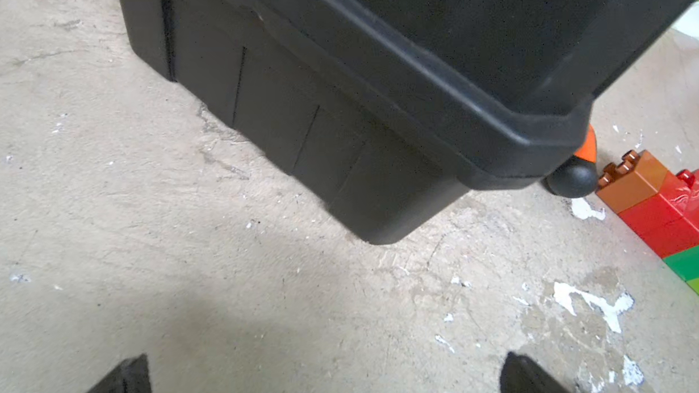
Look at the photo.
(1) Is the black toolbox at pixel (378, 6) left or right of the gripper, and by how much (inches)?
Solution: 0.5 inches right.
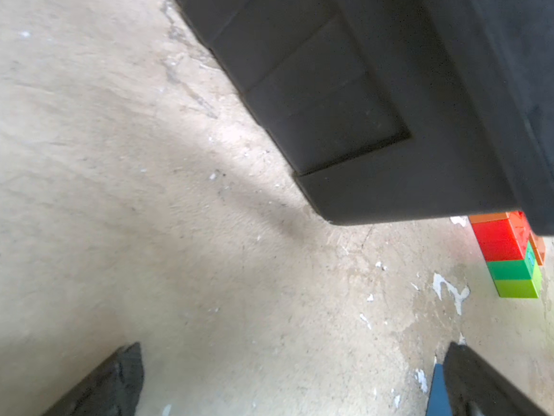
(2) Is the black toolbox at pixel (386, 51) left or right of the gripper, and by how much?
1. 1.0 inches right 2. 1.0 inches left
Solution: 1
